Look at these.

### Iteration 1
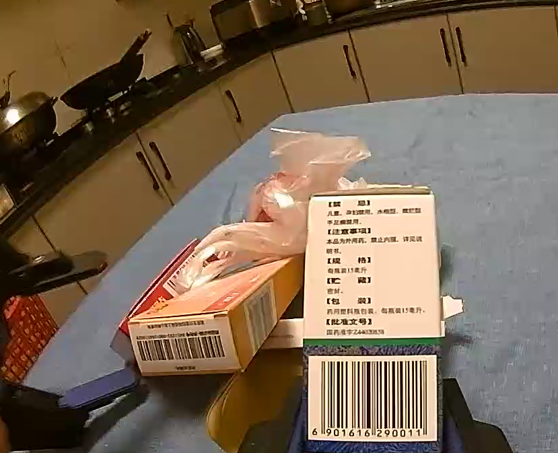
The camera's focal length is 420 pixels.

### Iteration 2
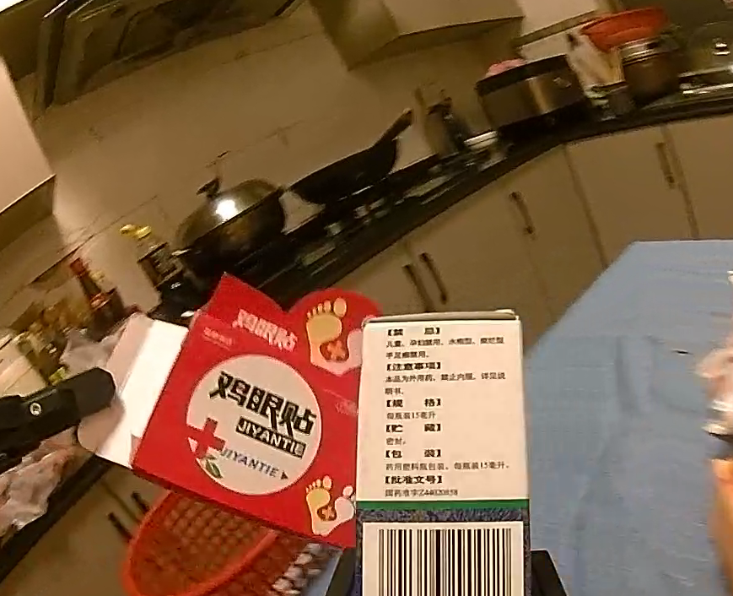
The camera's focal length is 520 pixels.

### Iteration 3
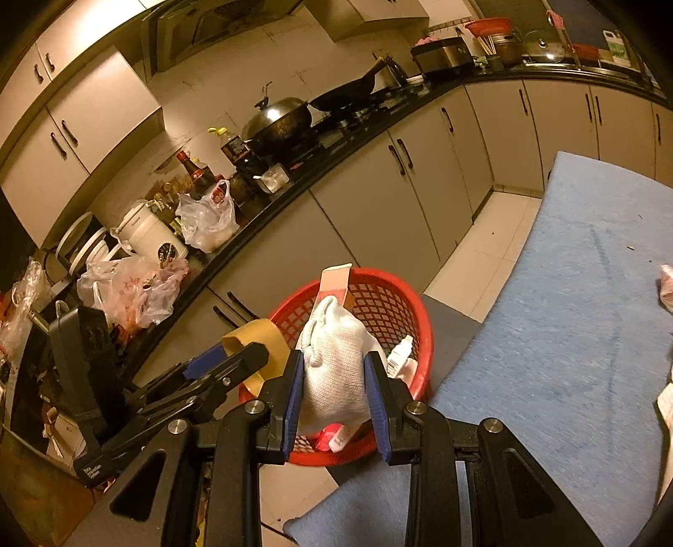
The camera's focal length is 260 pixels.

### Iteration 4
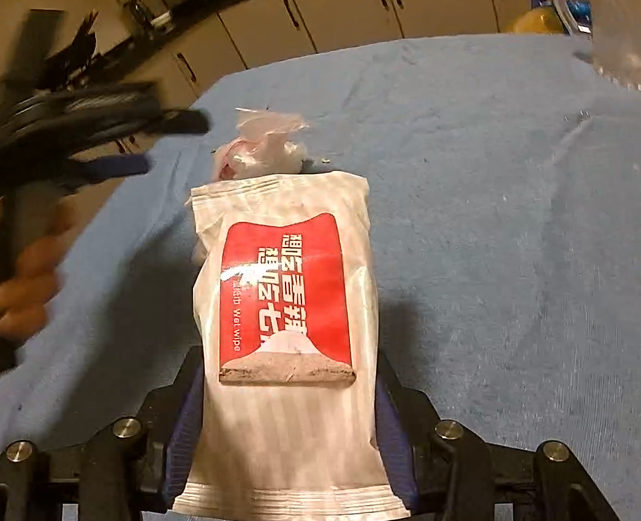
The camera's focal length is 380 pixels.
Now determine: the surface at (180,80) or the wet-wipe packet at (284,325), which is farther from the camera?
the surface at (180,80)
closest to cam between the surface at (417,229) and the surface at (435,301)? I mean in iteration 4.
the surface at (435,301)
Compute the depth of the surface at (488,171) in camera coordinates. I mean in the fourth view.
0.240 meters
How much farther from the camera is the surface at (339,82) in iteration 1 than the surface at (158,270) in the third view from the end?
0.576 meters
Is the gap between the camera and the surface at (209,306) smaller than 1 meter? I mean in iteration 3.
yes
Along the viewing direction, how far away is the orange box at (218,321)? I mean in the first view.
0.141 meters
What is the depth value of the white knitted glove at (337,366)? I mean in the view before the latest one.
0.106 meters
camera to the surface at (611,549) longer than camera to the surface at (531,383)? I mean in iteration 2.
no
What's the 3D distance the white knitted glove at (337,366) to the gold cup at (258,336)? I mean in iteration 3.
0.095 meters
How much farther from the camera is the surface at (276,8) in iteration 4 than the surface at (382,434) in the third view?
1.172 meters
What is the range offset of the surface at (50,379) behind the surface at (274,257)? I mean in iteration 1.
0.100 meters
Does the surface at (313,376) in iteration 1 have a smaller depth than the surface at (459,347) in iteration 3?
yes
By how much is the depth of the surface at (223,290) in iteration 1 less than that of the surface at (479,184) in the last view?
0.062 meters
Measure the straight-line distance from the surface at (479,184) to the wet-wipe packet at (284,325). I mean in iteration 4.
0.187 meters
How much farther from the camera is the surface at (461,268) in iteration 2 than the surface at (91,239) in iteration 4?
0.883 meters
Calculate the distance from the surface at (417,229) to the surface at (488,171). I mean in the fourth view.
0.073 meters
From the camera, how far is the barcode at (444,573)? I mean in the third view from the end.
0.082 meters
